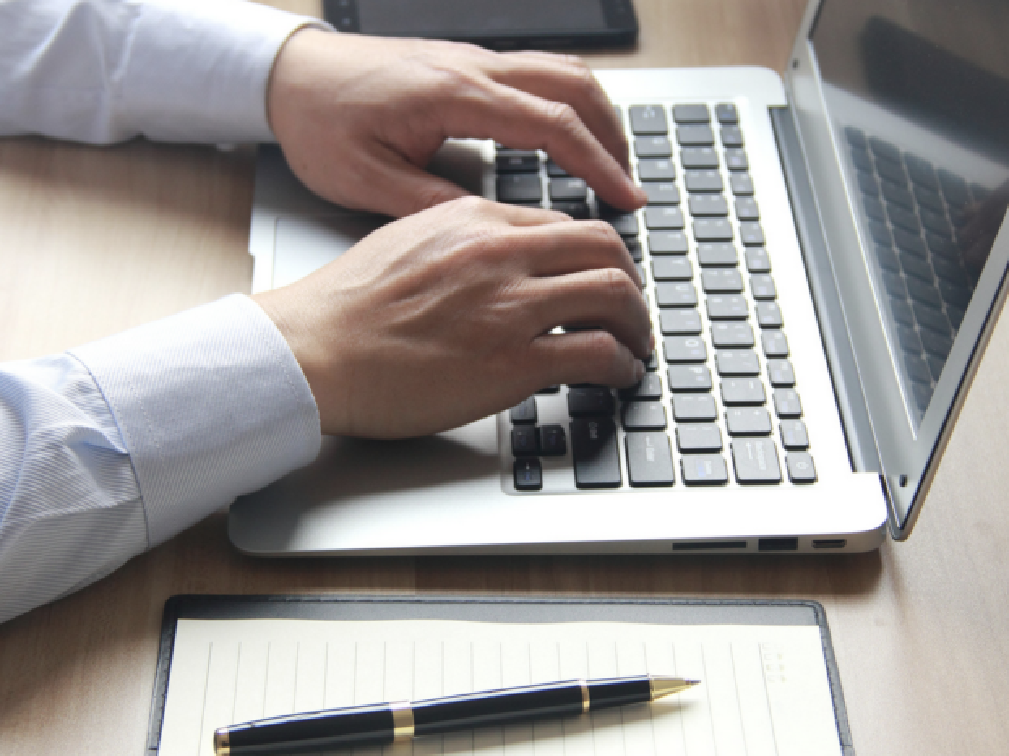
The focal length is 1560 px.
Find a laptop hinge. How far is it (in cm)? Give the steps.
Location: (824, 296)
Edge pixels: (779, 107), (867, 471)
Span in pixels = √((867 − 779)² + (471 − 107)²) = 374 px
Real span ≈ 14.7 cm
Distance from the camera = focal length × real span / span in pixels = 1560 × 14.7 / 374 = 61.3 cm
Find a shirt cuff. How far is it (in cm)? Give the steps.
Location: (205, 409)
Edge pixels: (179, 315), (227, 500)
Span in pixels = √((227 − 179)² + (500 − 315)²) = 191 px
Real span ≈ 6.5 cm
Distance from the camera = focal length × real span / span in pixels = 1560 × 6.5 / 191 = 53.1 cm
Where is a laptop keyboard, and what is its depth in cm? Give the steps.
Location: (695, 323)
Edge pixels: (669, 106), (685, 485)
Span in pixels = √((685 − 669)² + (485 − 106)²) = 379 px
Real span ≈ 14.4 cm
Distance from the camera = focal length × real span / span in pixels = 1560 × 14.4 / 379 = 59.3 cm
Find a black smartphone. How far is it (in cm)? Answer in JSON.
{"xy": [485, 5], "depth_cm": 72.4}
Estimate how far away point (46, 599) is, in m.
0.517
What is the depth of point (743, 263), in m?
0.619
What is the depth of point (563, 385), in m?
0.571
